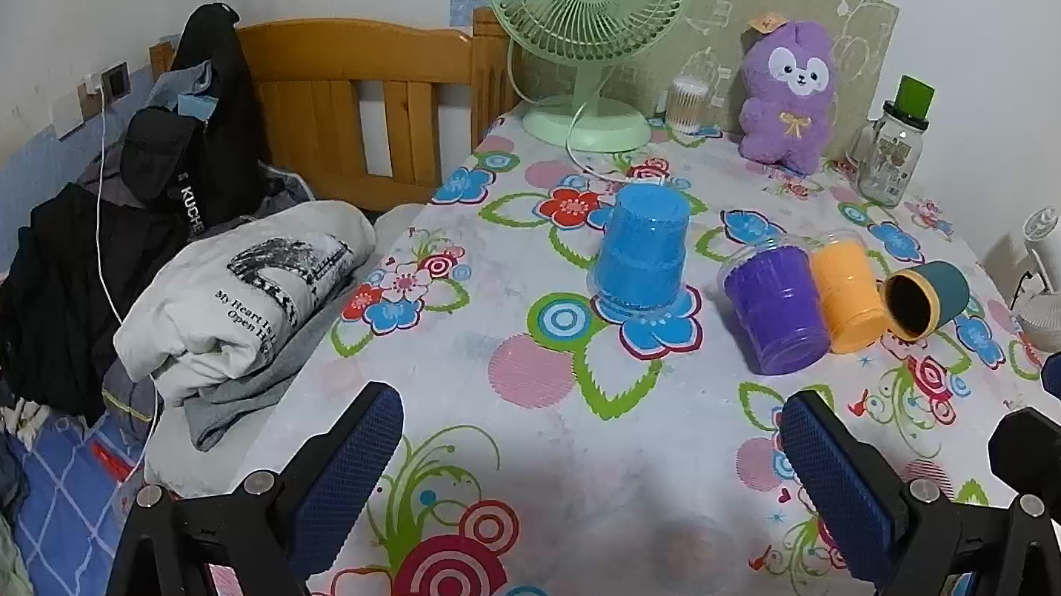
[request] Suppose the robot spins its wrist half a turn around the camera's viewing axis. Would the orange cup @ (853, 312) then appear right or left of the blue cup @ (643, 249)? Format: JSON
[reply] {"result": "left"}
[request] Relative to the orange cup @ (853, 312), does the purple plush toy @ (787, 72) belong to the foreground or the background of the shot? Format: JSON
[reply] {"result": "the background"}
[request] To describe the blue cup @ (643, 249) compared to the purple plush toy @ (787, 72) in real life, which word is accurate, bigger or smaller? Format: JSON
[reply] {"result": "smaller"}
[request] In a photo editor, should I drag the orange cup @ (853, 312) left or right to bring it horizontally closer to the blue cup @ (643, 249)? Format: JSON
[reply] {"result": "left"}
[request] Sweeping your eyes across from the right edge, would the purple cup @ (767, 278) be seen after or before the midpoint? Format: JSON
[reply] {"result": "before"}
[request] Centered and lined up on top of the blue cup @ (643, 249), would the purple plush toy @ (787, 72) extend past both ends of it? Format: JSON
[reply] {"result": "yes"}
